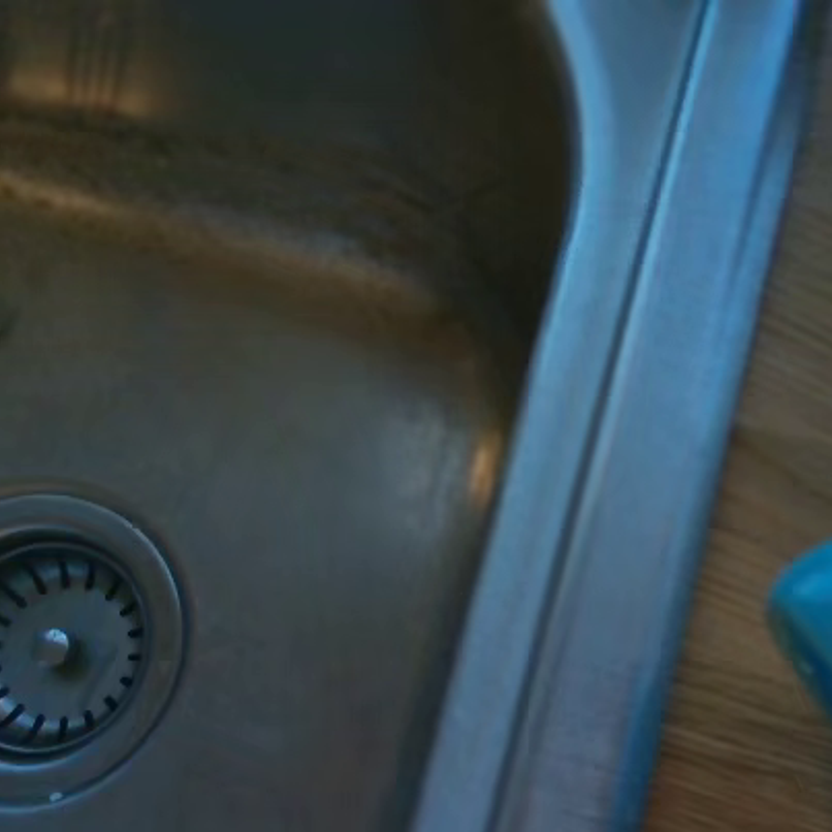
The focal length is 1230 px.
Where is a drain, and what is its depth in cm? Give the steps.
Position in the image: (44, 634)
Edges: (43, 544), (43, 752)
Size in pixels = 752 − 544 = 208 px
Physical size ≈ 7.7 cm
Depth = focal length × physical size / size in pixels = 1230 × 7.7 / 208 = 45.5 cm
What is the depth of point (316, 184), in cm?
45.0
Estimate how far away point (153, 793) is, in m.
0.44
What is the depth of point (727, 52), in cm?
27.9
